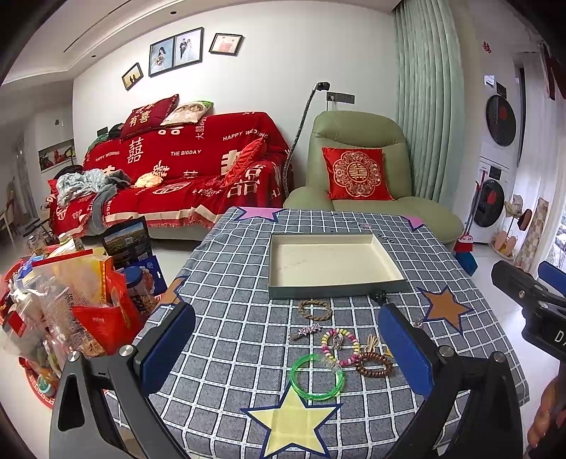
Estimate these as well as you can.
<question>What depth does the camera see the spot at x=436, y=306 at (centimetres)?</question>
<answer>37.0 cm</answer>
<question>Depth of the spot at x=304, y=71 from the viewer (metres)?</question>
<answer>1.497 m</answer>
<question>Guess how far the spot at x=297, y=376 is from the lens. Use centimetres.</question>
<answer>27.2 cm</answer>
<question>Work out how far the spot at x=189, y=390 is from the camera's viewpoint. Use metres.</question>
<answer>0.237 m</answer>
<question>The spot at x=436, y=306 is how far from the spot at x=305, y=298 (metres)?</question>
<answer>0.289 m</answer>
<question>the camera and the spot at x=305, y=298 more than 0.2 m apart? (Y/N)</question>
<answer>Y</answer>
